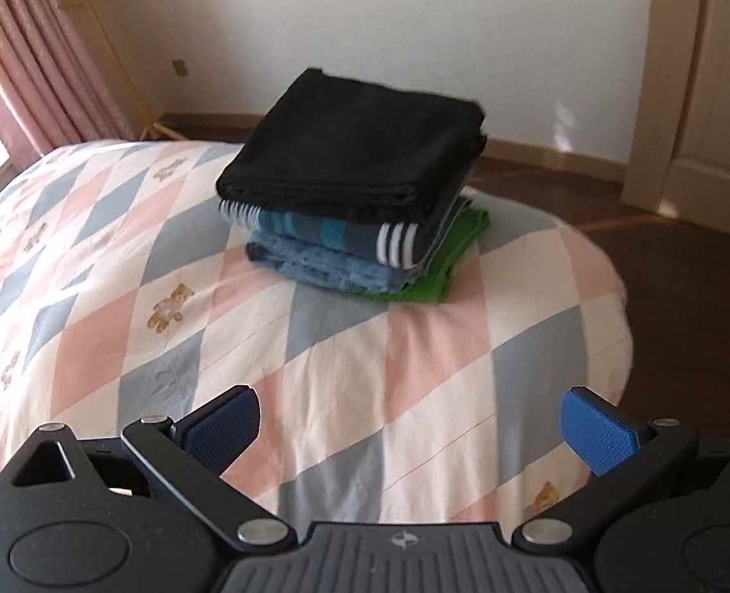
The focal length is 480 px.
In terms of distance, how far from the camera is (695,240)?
3.613 feet

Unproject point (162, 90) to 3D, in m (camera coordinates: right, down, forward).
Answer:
(-1.017, -1.001, 2.073)

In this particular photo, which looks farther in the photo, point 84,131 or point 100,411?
point 84,131

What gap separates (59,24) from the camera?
1.408 meters

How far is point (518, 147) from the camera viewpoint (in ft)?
4.811

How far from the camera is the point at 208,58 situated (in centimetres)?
178.8

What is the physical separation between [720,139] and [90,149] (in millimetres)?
1671

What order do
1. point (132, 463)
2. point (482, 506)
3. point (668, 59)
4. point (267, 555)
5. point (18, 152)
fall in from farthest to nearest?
1. point (18, 152)
2. point (668, 59)
3. point (482, 506)
4. point (132, 463)
5. point (267, 555)

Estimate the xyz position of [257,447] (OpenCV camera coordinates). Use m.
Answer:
(-0.118, 0.164, 0.497)

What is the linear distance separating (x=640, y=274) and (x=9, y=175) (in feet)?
7.482

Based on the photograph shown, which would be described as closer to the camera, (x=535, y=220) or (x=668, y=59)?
(x=535, y=220)

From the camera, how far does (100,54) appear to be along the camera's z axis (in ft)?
5.463

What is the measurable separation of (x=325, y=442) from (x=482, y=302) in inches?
8.96

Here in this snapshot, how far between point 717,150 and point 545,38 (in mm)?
593

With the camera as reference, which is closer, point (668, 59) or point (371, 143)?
point (371, 143)

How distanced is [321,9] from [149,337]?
4.270 feet

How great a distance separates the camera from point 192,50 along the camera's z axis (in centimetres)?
178.2

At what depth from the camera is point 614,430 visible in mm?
95

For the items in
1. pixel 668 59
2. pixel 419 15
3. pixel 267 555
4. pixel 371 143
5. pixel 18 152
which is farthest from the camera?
pixel 18 152

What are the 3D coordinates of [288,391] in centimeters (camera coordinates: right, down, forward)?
(-8.5, 10.5, 52.2)

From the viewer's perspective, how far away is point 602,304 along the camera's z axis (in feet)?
1.727

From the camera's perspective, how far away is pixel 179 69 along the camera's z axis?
1.914m

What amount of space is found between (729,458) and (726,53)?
4.183ft
